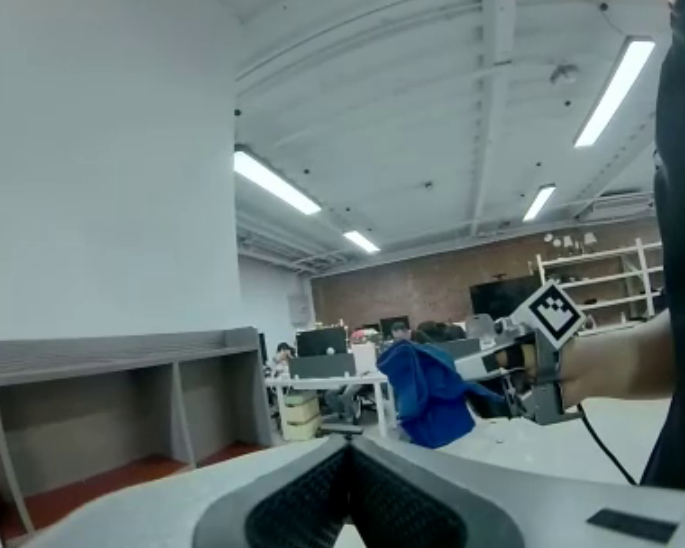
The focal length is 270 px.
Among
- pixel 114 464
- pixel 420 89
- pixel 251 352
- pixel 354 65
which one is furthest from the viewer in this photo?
pixel 420 89

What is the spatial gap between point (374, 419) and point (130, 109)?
11.221 feet

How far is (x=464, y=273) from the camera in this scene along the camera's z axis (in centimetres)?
435.8

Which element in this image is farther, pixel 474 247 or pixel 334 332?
pixel 474 247

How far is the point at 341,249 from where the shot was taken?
14.649 feet

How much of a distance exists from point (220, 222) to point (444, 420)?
0.841 meters

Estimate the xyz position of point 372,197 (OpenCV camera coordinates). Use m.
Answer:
(0.385, -1.007, 3.506)

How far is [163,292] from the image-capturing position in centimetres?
59.5

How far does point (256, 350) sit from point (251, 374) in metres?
0.069

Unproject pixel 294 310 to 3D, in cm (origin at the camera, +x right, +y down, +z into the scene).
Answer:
(-76.6, 58.5, 426.4)

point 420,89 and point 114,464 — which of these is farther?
point 420,89

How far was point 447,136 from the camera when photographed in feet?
7.963

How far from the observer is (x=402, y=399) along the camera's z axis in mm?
276

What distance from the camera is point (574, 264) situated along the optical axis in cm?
380.8

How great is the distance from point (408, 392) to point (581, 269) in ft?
17.352

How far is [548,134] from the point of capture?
2308 mm

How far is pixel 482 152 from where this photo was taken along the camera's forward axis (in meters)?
2.505
